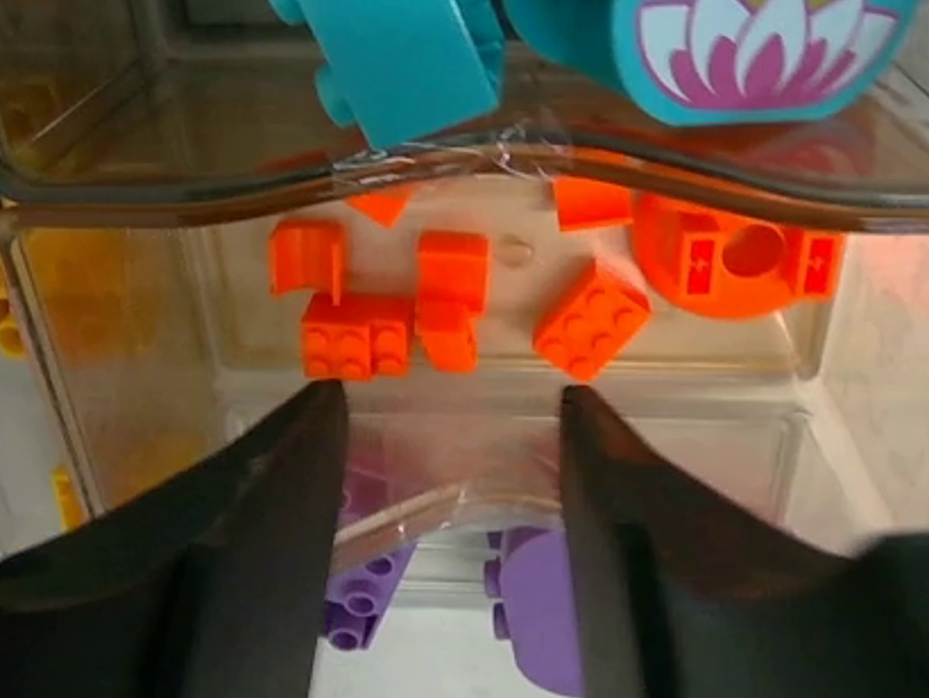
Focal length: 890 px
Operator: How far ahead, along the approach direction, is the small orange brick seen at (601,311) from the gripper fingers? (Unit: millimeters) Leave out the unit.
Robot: 42
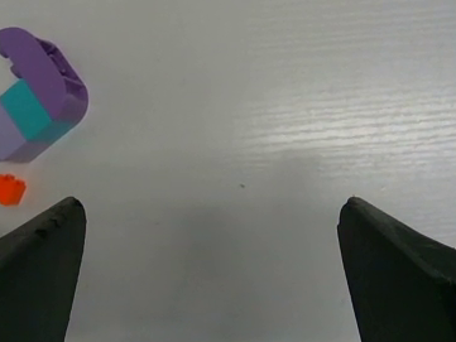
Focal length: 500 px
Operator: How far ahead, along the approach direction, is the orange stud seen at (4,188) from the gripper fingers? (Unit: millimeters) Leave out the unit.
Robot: 92
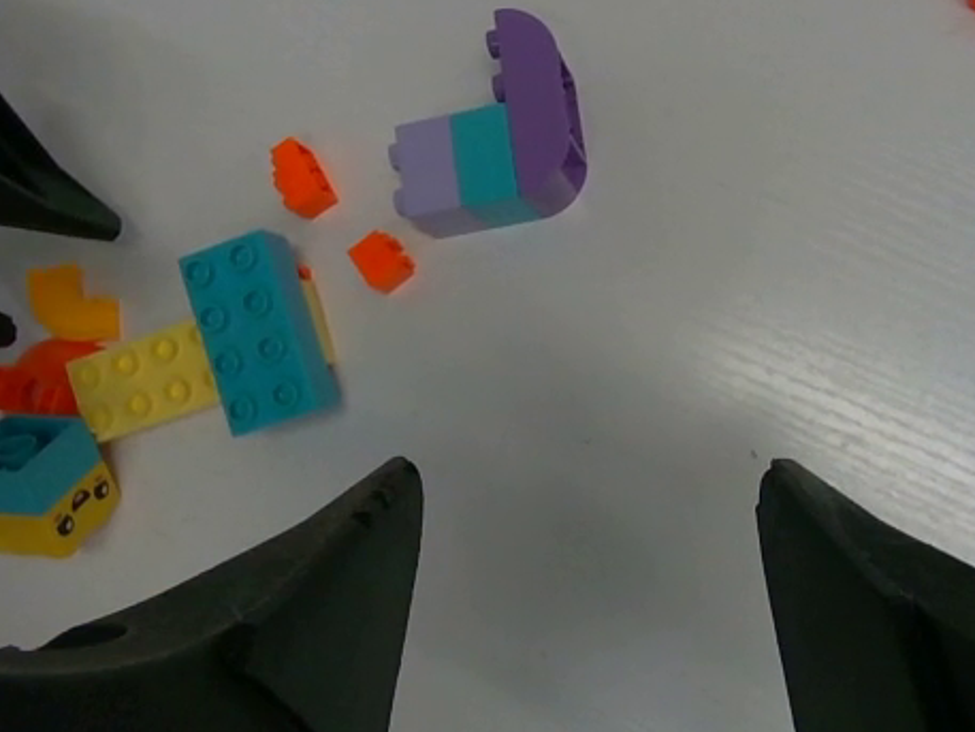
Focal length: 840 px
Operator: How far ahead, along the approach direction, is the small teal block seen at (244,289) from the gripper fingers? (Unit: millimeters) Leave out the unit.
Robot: 118
